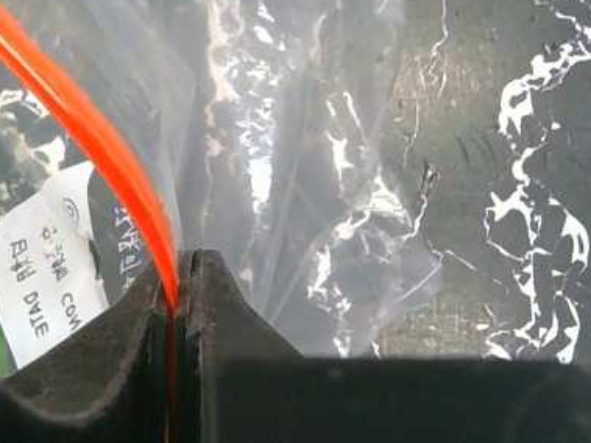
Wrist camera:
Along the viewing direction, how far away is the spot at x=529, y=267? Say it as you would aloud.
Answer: Three hundred sixty-four millimetres
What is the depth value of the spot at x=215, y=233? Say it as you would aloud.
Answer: Three hundred fifty-six millimetres
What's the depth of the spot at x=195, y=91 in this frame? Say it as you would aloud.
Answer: Three hundred forty-eight millimetres
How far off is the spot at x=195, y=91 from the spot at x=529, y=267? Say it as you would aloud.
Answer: One hundred ninety-five millimetres
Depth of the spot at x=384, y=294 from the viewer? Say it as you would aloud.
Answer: Three hundred sixty-three millimetres
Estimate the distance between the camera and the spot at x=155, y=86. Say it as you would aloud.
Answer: Three hundred forty-four millimetres
